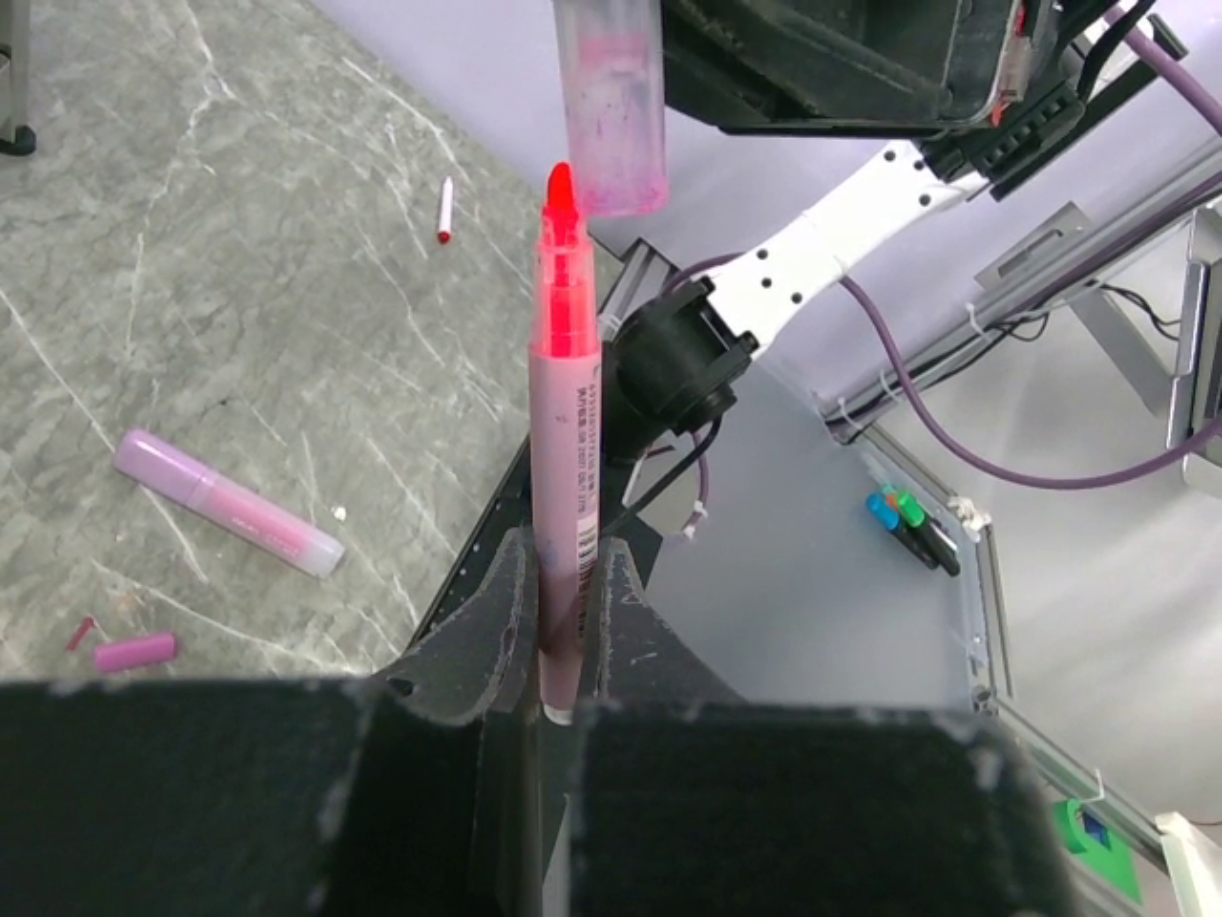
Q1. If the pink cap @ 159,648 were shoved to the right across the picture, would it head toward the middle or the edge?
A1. the middle

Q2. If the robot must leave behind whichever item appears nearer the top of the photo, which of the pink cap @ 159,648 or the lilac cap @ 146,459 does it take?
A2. the pink cap

